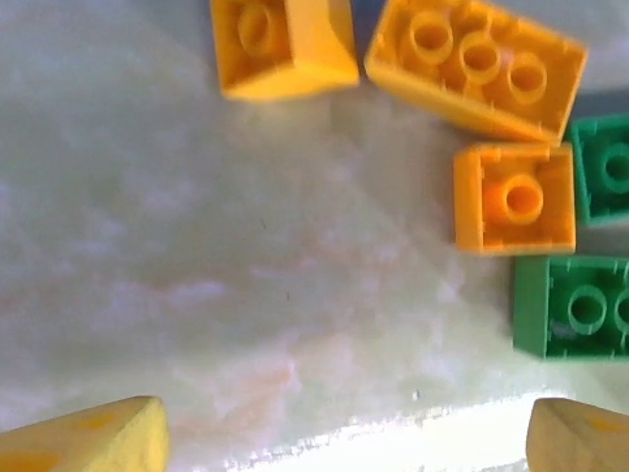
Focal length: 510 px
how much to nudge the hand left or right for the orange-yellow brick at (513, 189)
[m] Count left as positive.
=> -0.051
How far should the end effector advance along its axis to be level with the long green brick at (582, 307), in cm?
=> 6.3
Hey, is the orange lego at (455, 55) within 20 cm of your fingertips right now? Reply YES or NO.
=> YES
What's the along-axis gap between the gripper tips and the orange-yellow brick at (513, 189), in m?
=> 0.078
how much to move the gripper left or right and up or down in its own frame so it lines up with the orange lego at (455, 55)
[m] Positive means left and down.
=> [-0.031, -0.044]
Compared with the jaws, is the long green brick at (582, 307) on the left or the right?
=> right
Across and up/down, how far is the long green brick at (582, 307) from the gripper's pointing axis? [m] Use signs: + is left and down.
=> [-0.075, 0.028]
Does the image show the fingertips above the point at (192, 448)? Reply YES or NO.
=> YES
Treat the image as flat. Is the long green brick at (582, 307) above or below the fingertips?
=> above
